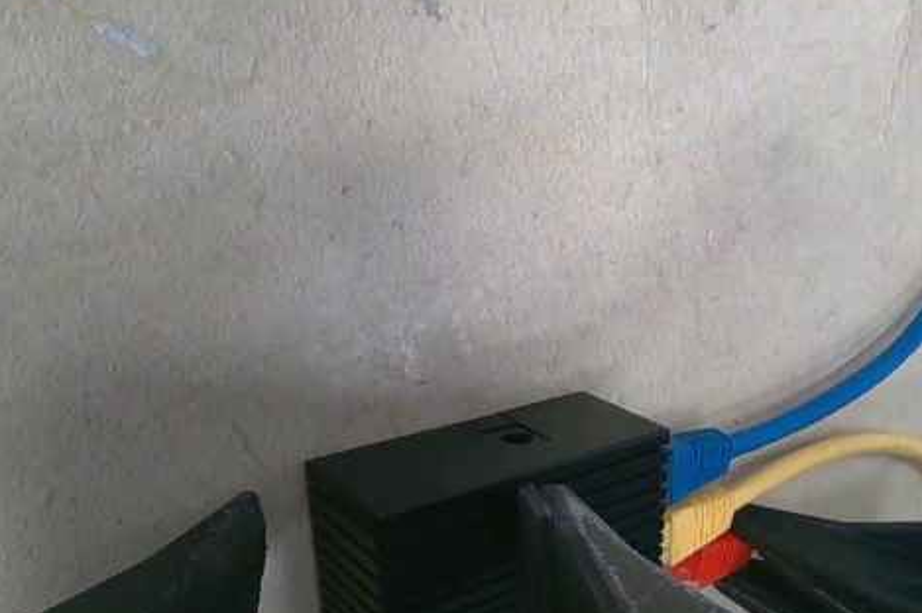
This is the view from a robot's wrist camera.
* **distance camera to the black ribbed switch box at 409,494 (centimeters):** 14.5
